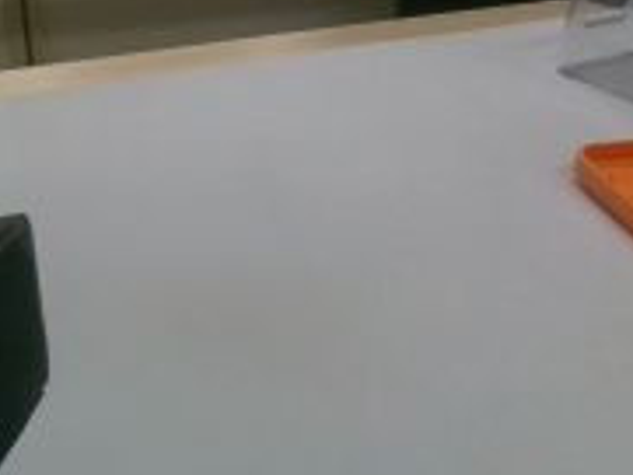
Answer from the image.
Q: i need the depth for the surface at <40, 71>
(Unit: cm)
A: 51.1 cm
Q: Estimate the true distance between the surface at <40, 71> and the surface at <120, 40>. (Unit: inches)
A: 45.5 in
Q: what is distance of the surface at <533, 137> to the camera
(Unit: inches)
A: 15.9 in
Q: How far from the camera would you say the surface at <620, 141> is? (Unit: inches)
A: 14.7 in
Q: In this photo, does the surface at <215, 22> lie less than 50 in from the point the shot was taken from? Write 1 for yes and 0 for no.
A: 0
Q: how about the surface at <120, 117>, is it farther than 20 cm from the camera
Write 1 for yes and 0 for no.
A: 1
